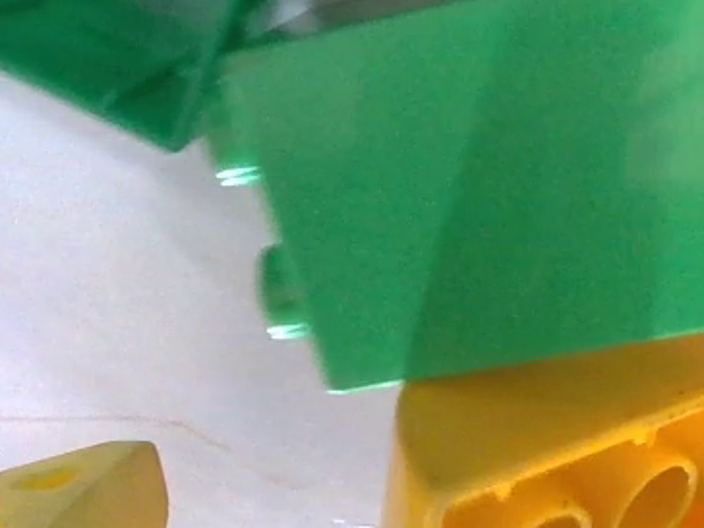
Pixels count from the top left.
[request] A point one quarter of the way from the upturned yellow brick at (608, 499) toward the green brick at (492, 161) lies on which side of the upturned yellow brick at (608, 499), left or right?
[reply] left
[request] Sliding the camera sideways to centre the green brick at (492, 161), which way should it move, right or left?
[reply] right
